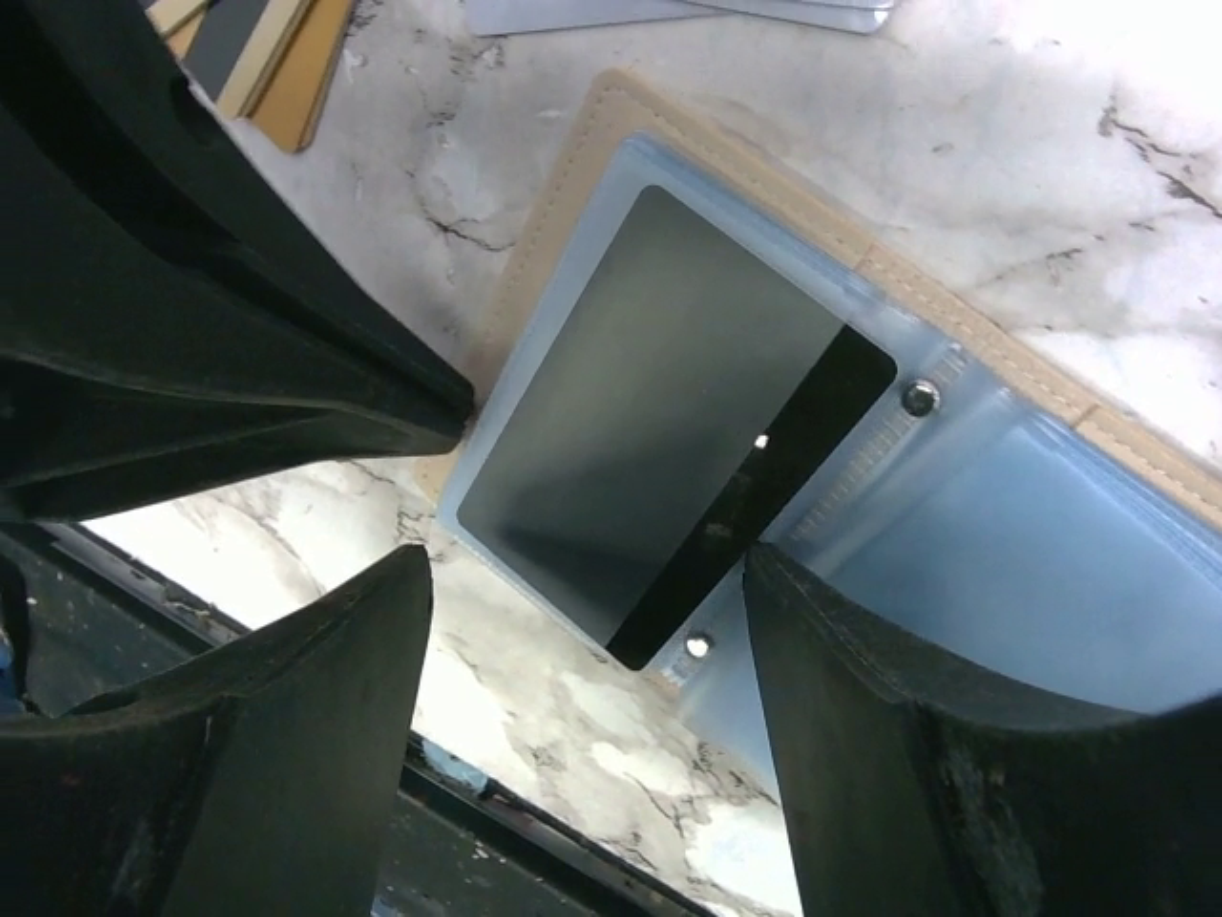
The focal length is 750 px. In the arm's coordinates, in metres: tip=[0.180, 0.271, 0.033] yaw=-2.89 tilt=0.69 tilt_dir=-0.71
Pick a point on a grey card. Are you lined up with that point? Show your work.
Grey card: pixel (650, 383)
Going straight down, the gripper lands at: (609, 540)
Offset right in the picture ≈ 0.010 m
Offset up in the picture ≈ 0.035 m
Picture right, in the arm's axes = (cos(yaw), sin(yaw)) = (cos(-2.89), sin(-2.89)) = (-0.969, -0.249)
Picture up, in the arm's axes = (-sin(yaw), cos(yaw)) = (0.249, -0.969)
Move = offset right × picture right + offset up × picture up = 0.010 × (-0.969, -0.249) + 0.035 × (0.249, -0.969) = (-0.001, -0.036) m
Goal = tip + move = (0.180, 0.271) + (-0.001, -0.036) = (0.179, 0.235) m
Length of the move = √((-0.001)² + (-0.036)²) = 0.036 m
Lined up (within 0.02 m)? 0.036 ≥ 0.02, so no
